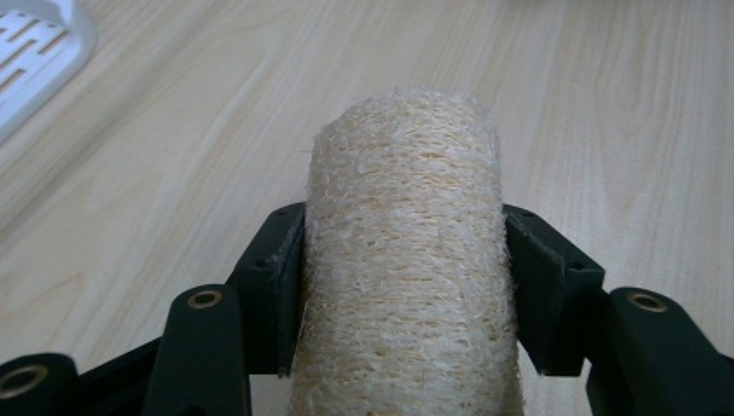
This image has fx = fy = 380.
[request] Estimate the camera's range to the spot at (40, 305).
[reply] ~4.8 inches
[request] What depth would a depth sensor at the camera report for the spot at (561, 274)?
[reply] ~2.6 inches
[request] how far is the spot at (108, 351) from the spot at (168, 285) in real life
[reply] ~1.0 inches
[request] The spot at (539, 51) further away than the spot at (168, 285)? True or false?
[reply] true
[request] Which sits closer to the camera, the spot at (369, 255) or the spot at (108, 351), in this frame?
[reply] the spot at (369, 255)
